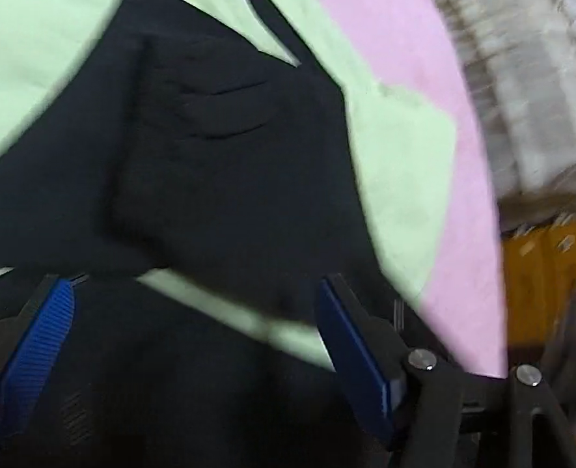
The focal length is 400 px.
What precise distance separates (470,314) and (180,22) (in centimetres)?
52.0

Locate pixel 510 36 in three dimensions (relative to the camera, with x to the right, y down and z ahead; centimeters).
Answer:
(86.9, -66.4, 118.0)

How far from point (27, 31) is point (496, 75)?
149.1 centimetres

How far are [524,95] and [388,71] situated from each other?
103.2 cm

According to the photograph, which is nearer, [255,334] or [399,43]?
[255,334]

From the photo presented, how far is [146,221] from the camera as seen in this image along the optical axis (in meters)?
0.199

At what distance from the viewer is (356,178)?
35.5cm

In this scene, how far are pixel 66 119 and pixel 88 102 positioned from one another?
0.017m

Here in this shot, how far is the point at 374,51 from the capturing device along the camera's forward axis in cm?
46.2

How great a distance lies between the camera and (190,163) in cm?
22.6

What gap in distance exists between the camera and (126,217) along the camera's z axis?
0.626 feet

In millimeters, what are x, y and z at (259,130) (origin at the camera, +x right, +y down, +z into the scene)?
(-19, -73, 275)

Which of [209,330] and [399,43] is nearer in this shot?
[209,330]

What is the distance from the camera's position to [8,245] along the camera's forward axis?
0.149 metres

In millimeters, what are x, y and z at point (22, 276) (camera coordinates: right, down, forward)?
(-119, 24, 153)

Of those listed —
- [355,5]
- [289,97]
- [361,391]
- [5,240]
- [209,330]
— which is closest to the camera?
[361,391]

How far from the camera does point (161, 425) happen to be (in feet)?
0.598

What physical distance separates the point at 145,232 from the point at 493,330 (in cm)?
62.8

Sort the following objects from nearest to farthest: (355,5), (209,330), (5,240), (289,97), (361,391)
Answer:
(361,391), (5,240), (209,330), (289,97), (355,5)

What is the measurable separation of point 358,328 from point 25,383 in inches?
3.07

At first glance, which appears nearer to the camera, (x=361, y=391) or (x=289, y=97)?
(x=361, y=391)

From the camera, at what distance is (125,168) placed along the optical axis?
0.641ft

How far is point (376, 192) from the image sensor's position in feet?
1.219
